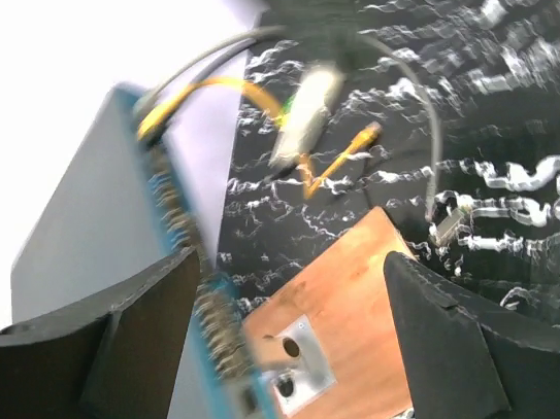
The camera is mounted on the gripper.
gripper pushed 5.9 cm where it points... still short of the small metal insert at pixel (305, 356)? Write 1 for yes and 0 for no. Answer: 1
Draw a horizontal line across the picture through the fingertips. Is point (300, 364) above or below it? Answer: In the picture, point (300, 364) is below the fingertips.
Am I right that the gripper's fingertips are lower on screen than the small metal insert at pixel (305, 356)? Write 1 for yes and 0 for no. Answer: 0.
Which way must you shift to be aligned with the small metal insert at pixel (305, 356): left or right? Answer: Confirmed: right.
